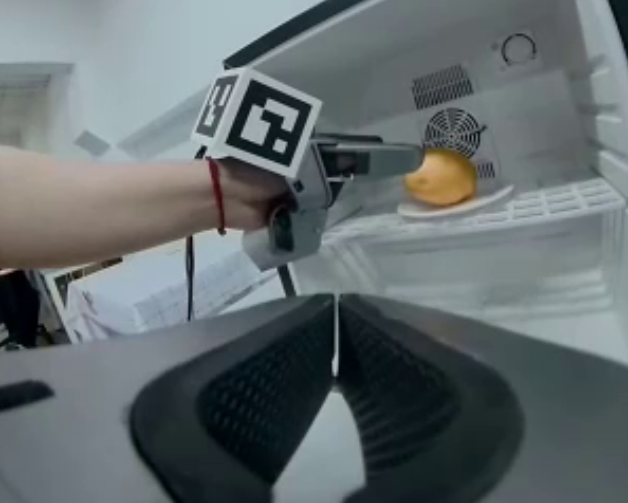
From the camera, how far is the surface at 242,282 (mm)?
1378 mm.
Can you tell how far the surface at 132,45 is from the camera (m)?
1.595 m.
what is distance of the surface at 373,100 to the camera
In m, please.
0.471 m.
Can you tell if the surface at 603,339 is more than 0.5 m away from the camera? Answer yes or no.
No.
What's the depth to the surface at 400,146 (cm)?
27.4 cm.
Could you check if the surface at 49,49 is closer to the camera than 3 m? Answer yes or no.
Yes.
